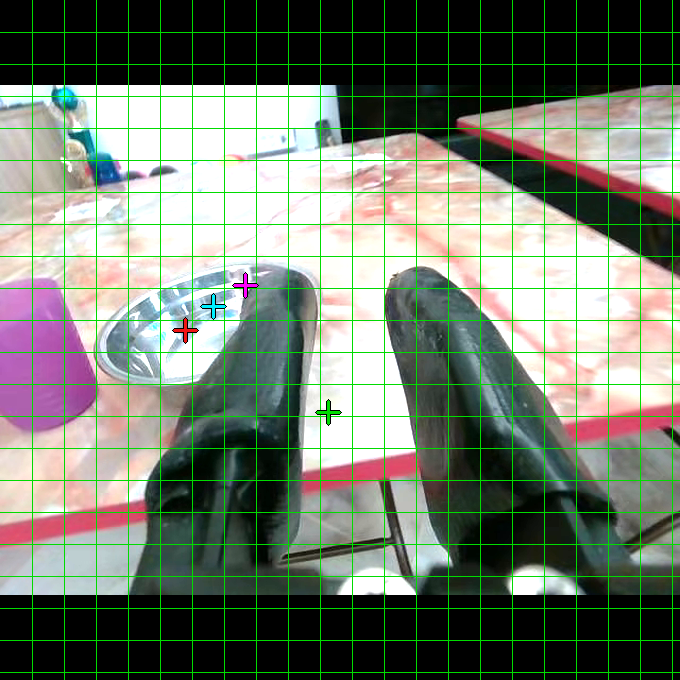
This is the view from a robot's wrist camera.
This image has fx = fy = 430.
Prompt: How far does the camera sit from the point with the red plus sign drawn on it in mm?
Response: 326 millimeters

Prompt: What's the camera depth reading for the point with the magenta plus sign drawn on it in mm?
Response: 342 millimeters

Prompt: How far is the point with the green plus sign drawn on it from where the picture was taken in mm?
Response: 260 millimeters

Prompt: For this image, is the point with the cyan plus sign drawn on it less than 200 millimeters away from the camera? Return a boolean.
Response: false

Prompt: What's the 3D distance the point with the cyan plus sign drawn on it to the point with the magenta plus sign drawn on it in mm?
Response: 31 millimeters

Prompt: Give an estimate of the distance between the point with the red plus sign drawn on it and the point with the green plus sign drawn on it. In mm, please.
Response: 140 millimeters

